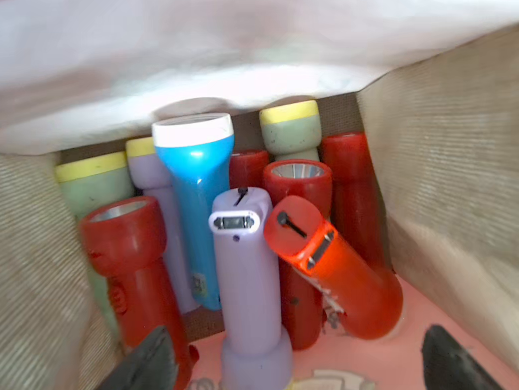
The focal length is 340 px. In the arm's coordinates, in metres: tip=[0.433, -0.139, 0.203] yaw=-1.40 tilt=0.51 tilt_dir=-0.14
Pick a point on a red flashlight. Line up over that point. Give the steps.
Red flashlight: at (361, 289)
Where the gripper would land: (270, 252)
Gap right in the picture ≈ 0.054 m
Gap up in the picture ≈ -0.027 m
Picture right, in the arm's axes = (cos(yaw), sin(yaw)) = (cos(-1.40), sin(-1.40)) = (0.170, -0.985)
Picture up, in the arm's axes = (-sin(yaw), cos(yaw)) = (0.985, 0.170)
Move = gap right × picture right + gap up × picture up = 0.054 × (0.170, -0.985) + (-0.027) × (0.985, 0.170) = (-0.017, -0.058) m
Goal = tip + move = (0.433, -0.139) + (-0.017, -0.058) = (0.416, -0.197) m
Distance to move = √((-0.017)² + (-0.058)²) = 0.060 m
Lined up already (within 0.02 m)? 0.060 ≥ 0.02, so no
